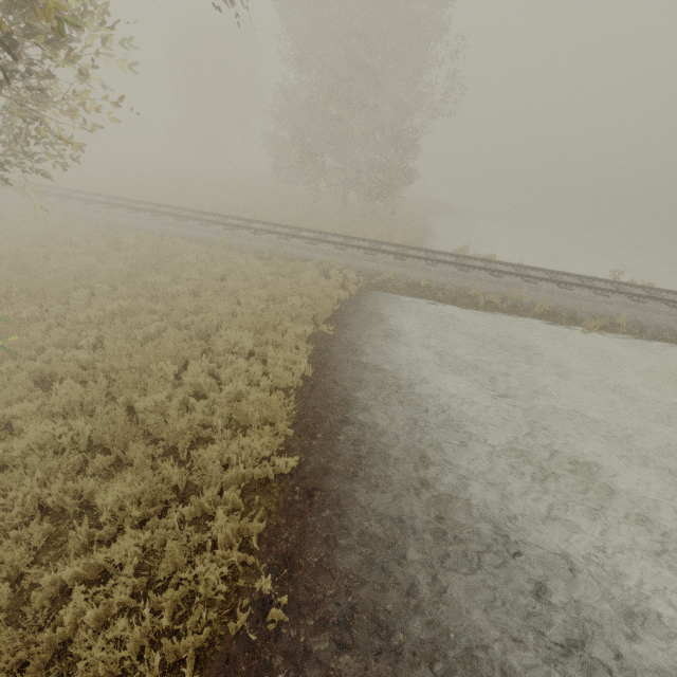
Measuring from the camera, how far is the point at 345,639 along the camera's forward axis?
13.1 feet

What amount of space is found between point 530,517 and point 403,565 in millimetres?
2546

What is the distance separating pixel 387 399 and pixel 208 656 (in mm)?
5371

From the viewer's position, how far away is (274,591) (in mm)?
4312

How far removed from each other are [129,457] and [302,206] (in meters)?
23.5

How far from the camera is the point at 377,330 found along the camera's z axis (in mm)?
10828

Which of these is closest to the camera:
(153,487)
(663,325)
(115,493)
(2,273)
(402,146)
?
(115,493)

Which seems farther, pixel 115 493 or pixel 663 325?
pixel 663 325

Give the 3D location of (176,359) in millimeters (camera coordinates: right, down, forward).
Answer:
(-3697, 470, 7707)

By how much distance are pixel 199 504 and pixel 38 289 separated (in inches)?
345

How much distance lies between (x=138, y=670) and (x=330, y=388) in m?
5.34

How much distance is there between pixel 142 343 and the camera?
8430 mm

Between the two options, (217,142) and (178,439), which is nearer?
(178,439)

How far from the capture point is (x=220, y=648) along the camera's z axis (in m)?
3.78

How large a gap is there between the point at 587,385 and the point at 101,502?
1173cm

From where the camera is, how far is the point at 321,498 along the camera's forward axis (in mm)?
5516

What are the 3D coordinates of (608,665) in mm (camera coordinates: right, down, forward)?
(3315, 4016, 4152)

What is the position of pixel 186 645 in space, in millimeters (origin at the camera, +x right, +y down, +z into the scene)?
(-1604, 3246, 3576)

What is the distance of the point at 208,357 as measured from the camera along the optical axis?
792cm

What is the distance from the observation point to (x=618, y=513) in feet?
20.1

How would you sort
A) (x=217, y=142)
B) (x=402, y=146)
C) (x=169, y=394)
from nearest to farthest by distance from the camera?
1. (x=169, y=394)
2. (x=402, y=146)
3. (x=217, y=142)

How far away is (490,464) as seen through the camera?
667 centimetres
